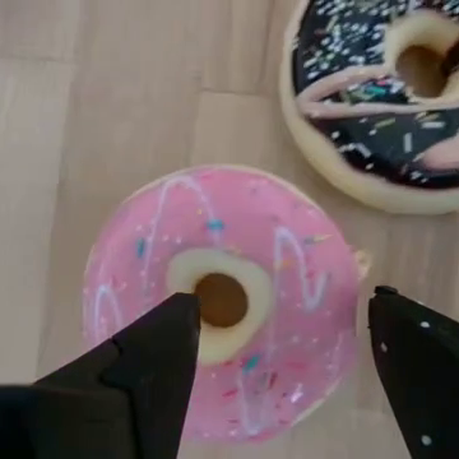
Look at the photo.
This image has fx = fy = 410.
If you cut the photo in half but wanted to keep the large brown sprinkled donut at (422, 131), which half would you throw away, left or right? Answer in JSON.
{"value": "left"}
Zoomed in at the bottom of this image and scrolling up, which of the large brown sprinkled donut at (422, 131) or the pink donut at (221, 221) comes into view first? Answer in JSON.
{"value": "the pink donut"}
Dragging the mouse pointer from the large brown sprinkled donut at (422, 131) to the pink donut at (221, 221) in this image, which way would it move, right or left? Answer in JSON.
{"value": "left"}
